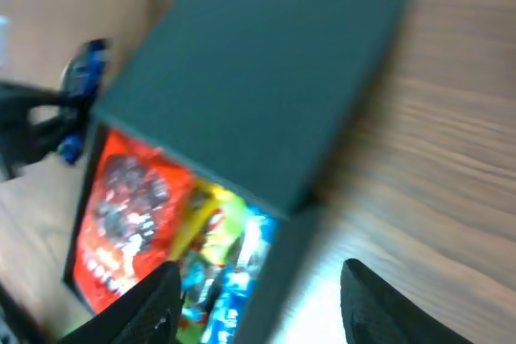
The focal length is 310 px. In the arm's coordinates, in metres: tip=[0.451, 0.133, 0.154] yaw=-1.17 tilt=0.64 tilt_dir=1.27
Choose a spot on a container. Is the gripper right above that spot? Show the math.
Container: at (259, 86)
Going straight down, the gripper lands at: (363, 210)
Error right in the image ≈ -0.064 m
Error up in the image ≈ 0.091 m
Image right, in the arm's axes = (cos(yaw), sin(yaw)) = (cos(-1.17), sin(-1.17)) = (0.390, -0.921)
Image up, in the arm's axes = (-sin(yaw), cos(yaw)) = (0.921, 0.390)
Move = error right * image right + error up * image up = -0.064 * (0.390, -0.921) + 0.091 * (0.921, 0.390) = (0.059, 0.094) m
New position = tip + move = (0.451, 0.133) + (0.059, 0.094) = (0.510, 0.227) m
Distance to move = sqrt(0.059^2 + 0.094^2) = 0.111 m
Lined up (within 0.02 m)? 0.111 >= 0.02, so no
